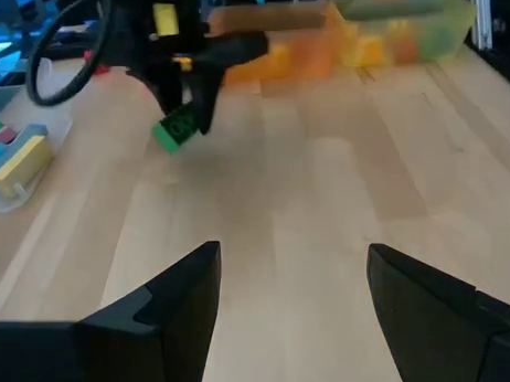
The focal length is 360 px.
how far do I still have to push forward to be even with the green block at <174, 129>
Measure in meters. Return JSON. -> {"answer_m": 0.264}
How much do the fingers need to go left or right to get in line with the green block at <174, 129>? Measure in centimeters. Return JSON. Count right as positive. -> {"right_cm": -8.9}
